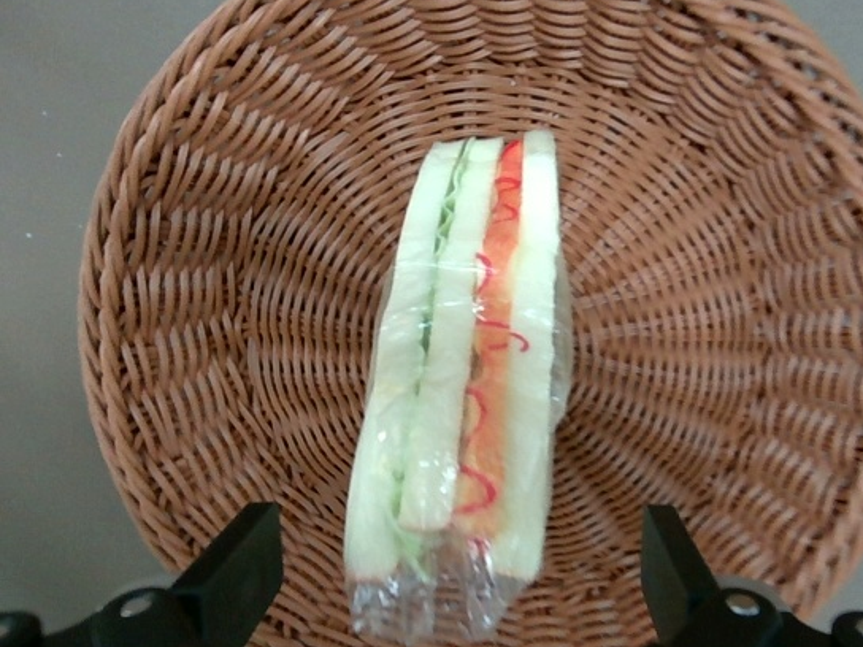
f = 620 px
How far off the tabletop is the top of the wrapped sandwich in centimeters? Roughly 13.6 cm
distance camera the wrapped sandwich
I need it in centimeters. Roughly 14.5 cm
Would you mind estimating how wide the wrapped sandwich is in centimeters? Roughly 5.2 cm
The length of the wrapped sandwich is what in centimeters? Roughly 14.9 cm
